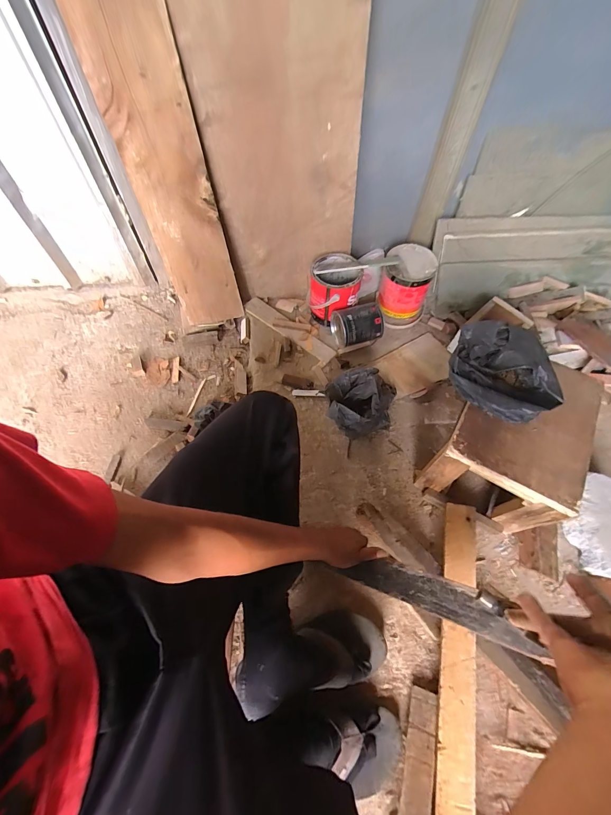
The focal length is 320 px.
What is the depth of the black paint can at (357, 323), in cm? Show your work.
Endpoints: (331, 332), (383, 319)
Physical size ≈ 15.9 cm
Size in the image = √((383 - 331)² + (332 - 319)²) = 54 px
Distance from the camera = focal length · physical size / size in the image = 320 · 15.9 / 54 = 94.2 cm
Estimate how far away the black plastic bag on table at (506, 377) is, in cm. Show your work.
Endpoints: (449, 376), (557, 377)
Physical size ≈ 21.3 cm
Size in the image = √((557 - 449)² + (377 - 376)²) = 108 px
Distance from the camera = focal length · physical size / size in the image = 320 · 21.3 / 108 = 63.1 cm
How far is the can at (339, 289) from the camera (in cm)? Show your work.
Endpoints: (327, 253), (327, 325)
Physical size ≈ 21.9 cm
Size in the image = 325 - 253 = 72 px
Distance from the camera = focal length · physical size / size in the image = 320 · 21.9 / 72 = 97.3 cm
